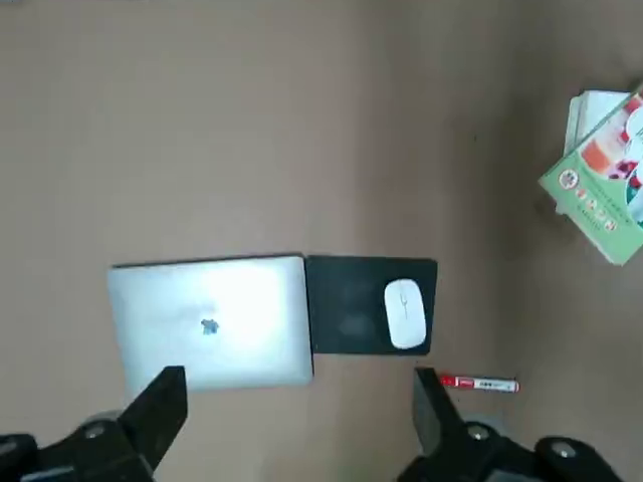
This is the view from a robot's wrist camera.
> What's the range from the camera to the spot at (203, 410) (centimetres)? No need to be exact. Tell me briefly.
The depth of the spot at (203, 410) is 65 centimetres.
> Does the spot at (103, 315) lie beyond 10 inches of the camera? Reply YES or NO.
YES
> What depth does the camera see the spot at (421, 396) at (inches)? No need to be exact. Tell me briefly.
Seen from the camera, the spot at (421, 396) lies at a depth of 5 inches.
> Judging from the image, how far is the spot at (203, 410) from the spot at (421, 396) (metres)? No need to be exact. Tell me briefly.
The distance of the spot at (203, 410) from the spot at (421, 396) is about 0.62 metres.
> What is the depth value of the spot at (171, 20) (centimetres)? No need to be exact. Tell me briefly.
The spot at (171, 20) is at a depth of 55 centimetres.
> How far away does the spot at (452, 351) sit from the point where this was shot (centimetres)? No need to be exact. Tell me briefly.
Along the camera's viewing axis, the spot at (452, 351) is 64 centimetres out.
